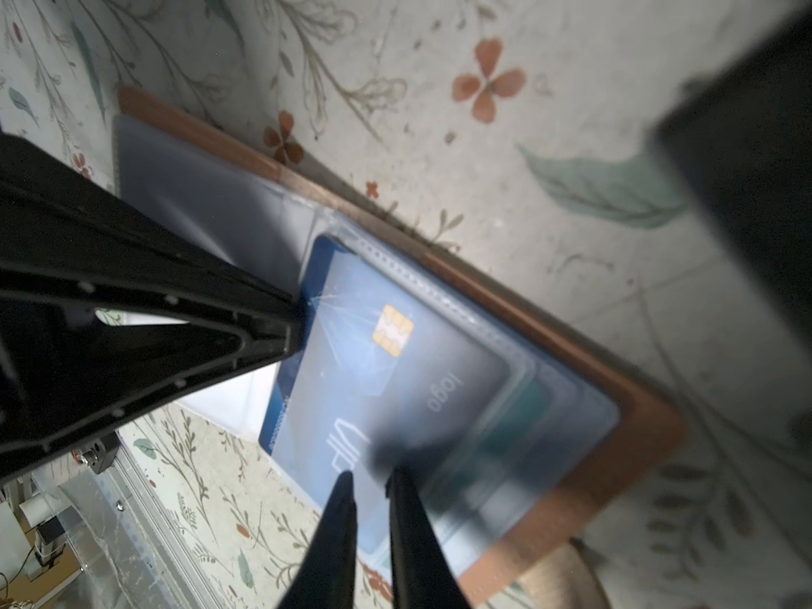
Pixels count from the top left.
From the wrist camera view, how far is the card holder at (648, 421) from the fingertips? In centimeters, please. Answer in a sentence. From the fingertips, the distance to the card holder at (648, 421) comes to 6.6 cm.
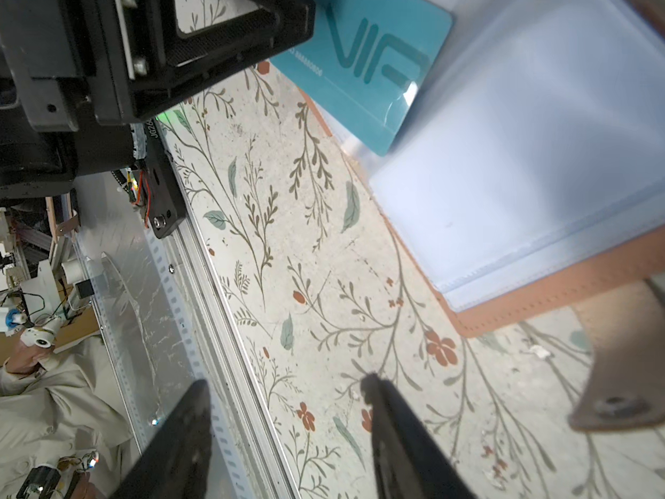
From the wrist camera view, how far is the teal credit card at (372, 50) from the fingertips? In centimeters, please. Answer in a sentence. From the fingertips, the distance to the teal credit card at (372, 50) comes to 12.3 cm.
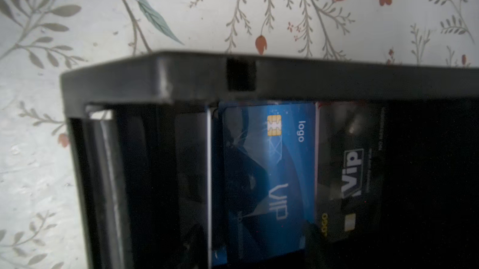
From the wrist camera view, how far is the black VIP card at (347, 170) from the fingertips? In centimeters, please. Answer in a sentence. From the fingertips, the distance to the black VIP card at (347, 170) comes to 6.9 cm.
